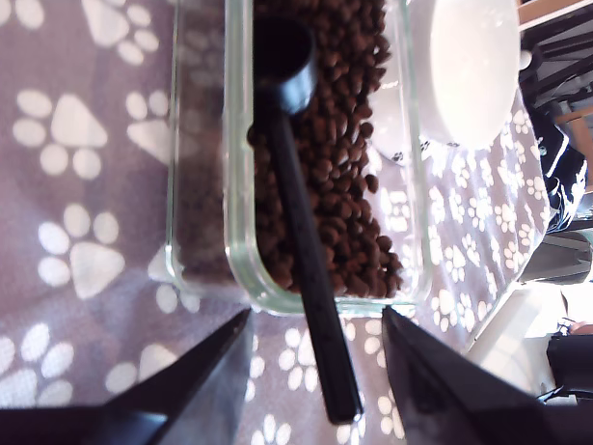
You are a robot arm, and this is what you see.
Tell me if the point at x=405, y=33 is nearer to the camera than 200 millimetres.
No.

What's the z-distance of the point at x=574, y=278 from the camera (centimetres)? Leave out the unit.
283.4

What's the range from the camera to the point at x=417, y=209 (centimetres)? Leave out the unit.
21.6

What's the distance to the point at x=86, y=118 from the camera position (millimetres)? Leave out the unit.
167

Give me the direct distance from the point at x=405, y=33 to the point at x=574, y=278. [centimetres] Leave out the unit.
316.3

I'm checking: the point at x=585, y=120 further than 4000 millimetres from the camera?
No.

